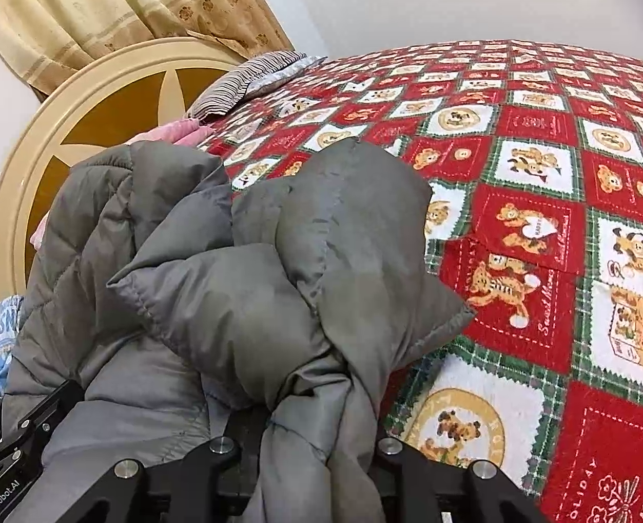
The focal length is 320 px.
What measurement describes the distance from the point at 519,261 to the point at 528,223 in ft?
0.129

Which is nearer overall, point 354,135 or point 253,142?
point 354,135

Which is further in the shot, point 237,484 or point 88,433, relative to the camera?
point 88,433

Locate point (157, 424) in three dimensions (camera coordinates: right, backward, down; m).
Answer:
(-0.064, -0.100, 0.062)

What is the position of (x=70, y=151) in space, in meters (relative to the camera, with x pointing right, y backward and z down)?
(-0.933, -0.866, -0.463)

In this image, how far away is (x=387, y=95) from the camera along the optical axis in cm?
52.8

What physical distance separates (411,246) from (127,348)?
13.5cm

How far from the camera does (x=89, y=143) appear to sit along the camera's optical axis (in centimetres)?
92.4

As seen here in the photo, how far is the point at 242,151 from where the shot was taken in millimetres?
550

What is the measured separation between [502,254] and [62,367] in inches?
10.80

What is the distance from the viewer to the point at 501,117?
0.996 feet

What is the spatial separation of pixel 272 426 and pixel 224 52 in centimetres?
174.9

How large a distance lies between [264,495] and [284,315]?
0.163 ft

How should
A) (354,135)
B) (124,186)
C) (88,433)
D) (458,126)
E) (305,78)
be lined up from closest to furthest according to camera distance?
(88,433) < (124,186) < (458,126) < (354,135) < (305,78)

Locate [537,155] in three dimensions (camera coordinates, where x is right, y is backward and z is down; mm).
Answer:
(202, -235, -106)

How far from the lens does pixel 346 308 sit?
91 millimetres

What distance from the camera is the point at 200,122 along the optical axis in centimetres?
108.9

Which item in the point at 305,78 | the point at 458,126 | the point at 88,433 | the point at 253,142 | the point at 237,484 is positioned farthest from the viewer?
the point at 305,78

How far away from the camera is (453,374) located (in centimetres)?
13.8

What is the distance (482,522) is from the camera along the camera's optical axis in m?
0.042

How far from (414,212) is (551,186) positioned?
0.593ft

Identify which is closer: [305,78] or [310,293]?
[310,293]

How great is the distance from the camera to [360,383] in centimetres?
8.4
